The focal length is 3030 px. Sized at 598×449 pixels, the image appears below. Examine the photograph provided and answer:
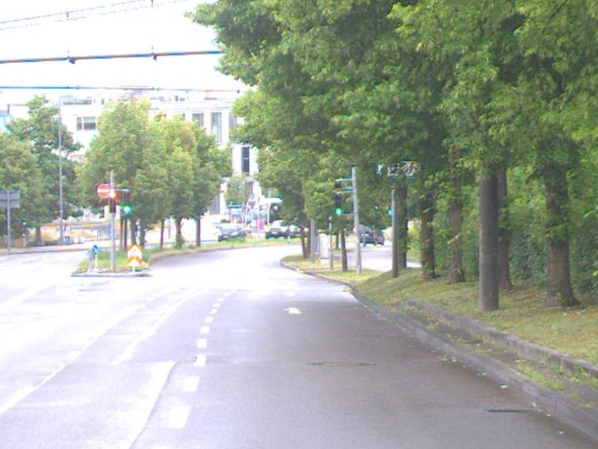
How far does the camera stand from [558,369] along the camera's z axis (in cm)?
2993

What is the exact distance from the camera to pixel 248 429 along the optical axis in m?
24.0

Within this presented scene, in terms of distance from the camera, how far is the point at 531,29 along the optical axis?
131 feet

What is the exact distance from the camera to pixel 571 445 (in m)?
21.9

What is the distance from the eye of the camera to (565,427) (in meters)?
24.2

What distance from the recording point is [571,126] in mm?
36073
